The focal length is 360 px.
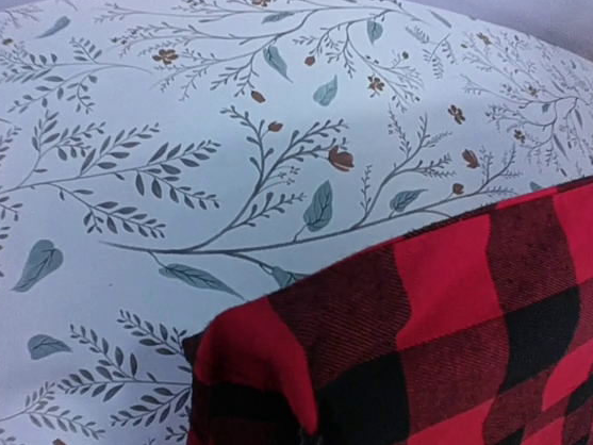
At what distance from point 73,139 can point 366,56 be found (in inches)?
8.06

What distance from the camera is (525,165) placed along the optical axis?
260 millimetres

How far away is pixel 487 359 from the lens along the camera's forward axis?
14.6 centimetres

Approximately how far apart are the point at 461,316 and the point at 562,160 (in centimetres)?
25.9

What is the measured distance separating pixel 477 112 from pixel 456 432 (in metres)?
0.237

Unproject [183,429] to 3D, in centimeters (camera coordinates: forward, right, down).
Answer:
(14.0, -5.1, 9.3)

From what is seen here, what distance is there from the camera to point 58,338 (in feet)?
0.451

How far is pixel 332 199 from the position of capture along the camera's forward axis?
198 millimetres

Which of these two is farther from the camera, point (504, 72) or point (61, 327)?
point (504, 72)

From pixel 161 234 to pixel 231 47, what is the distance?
13.2 centimetres

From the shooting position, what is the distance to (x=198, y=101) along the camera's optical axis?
7.77 inches

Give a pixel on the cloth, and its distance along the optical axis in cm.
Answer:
(440,331), 13.7 cm

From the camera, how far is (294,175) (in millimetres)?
197

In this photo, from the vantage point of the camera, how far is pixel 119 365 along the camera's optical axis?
5.60 inches

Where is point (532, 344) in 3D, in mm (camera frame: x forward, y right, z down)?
(153, 122, 63)

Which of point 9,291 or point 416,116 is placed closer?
point 9,291

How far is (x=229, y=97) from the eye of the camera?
0.668 feet

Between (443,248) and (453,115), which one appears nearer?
(443,248)
